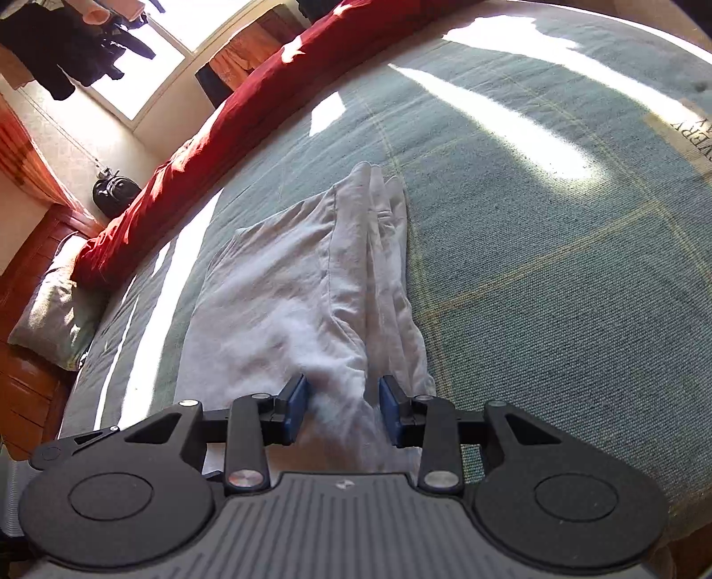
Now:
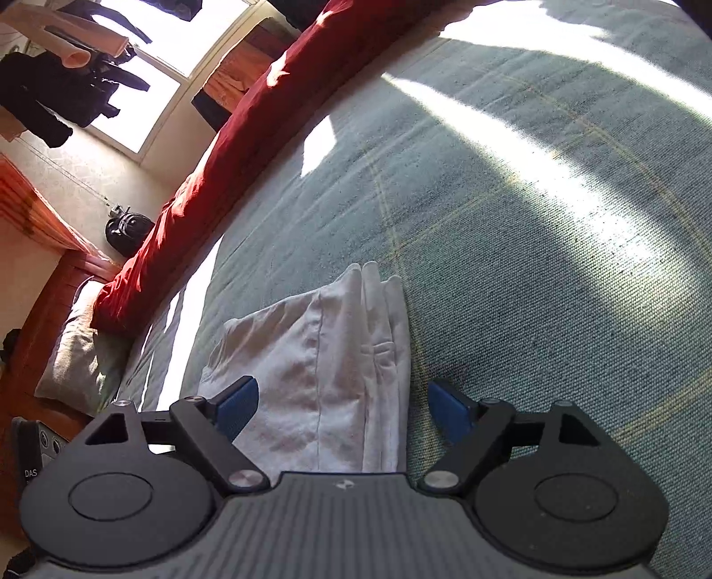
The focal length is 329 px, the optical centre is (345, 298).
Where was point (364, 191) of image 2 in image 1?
[370, 139]
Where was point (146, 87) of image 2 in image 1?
[151, 55]
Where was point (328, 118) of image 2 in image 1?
[336, 94]
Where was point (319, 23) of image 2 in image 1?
[337, 14]
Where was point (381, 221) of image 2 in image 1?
[385, 154]
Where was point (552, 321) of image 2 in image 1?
[508, 199]
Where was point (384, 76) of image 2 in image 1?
[390, 65]
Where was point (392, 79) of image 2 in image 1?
[397, 67]
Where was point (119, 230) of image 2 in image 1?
[106, 191]
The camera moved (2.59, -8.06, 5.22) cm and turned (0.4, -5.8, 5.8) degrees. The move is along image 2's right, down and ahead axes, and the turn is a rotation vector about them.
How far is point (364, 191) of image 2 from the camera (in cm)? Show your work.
In image 1: (370, 139)
Lens distortion: too large to triangulate
Estimated depth ≈ 26.6 cm
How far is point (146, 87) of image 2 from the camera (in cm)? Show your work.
In image 1: (151, 55)
Lens distortion: too large to triangulate
Estimated depth ≈ 159.1 cm
